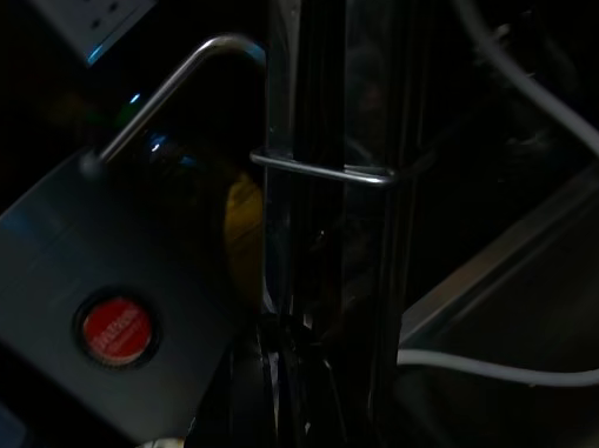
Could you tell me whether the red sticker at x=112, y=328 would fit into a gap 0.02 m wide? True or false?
false

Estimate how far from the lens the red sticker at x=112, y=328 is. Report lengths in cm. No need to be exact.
27 cm

